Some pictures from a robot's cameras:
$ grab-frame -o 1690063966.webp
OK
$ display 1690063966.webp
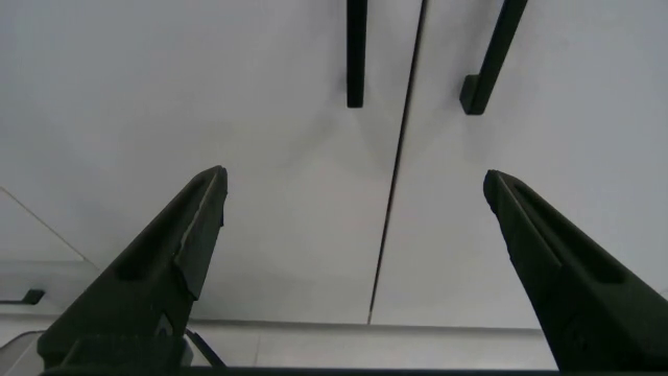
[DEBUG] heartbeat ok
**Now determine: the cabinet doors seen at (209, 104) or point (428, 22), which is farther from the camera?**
the cabinet doors seen at (209, 104)

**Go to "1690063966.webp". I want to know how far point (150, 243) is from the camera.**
approx. 8.5 cm

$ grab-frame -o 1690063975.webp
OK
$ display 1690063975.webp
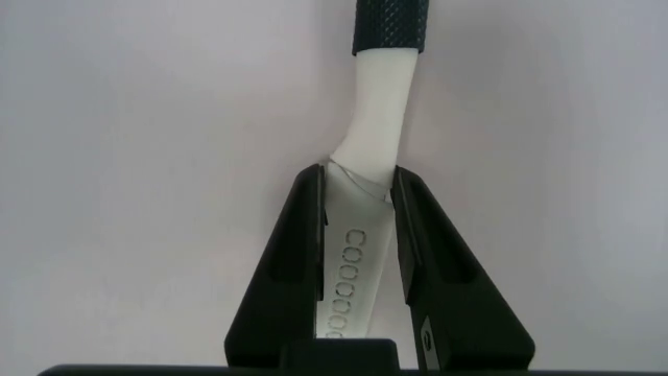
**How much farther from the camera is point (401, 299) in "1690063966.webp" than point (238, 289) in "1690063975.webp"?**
35.6 cm

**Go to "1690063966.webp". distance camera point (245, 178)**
approx. 31.5 cm

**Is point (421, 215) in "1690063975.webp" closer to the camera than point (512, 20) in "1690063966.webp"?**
yes

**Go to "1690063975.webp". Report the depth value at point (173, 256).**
approx. 14.2 cm

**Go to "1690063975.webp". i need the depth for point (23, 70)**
approx. 12.2 cm

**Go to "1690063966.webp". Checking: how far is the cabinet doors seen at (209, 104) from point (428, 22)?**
approx. 16.1 cm

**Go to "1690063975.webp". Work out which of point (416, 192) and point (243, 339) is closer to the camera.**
point (243, 339)

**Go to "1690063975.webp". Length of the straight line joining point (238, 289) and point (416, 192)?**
approx. 8.9 cm

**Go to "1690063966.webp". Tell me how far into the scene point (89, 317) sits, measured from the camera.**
approx. 6.6 cm

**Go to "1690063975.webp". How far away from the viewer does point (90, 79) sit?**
approx. 12.2 cm

